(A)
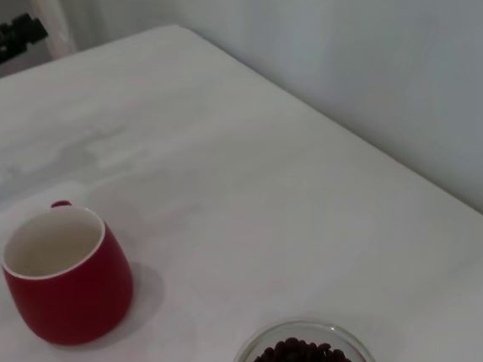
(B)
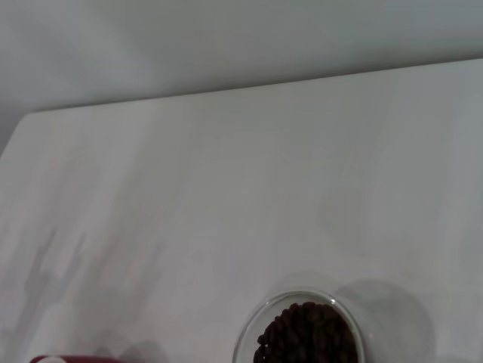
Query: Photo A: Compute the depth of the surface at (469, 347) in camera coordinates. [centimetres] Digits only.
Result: 38.1
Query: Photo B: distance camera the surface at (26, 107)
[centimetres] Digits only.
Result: 79.4
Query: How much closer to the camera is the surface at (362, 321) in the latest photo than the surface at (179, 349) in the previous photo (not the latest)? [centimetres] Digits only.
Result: 7.7
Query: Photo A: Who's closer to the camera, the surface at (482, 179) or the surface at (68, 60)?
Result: surface at (482, 179)
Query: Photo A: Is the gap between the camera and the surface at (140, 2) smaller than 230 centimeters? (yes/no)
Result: Yes
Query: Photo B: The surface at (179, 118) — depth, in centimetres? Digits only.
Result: 55.2
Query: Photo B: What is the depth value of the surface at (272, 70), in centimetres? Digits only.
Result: 48.5
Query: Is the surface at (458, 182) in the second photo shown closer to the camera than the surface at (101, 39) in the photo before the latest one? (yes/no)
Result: Yes
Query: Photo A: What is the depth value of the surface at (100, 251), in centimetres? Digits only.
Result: 38.3
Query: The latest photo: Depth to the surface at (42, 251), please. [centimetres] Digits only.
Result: 59.3
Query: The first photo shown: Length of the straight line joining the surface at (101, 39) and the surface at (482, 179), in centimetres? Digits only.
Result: 113.7
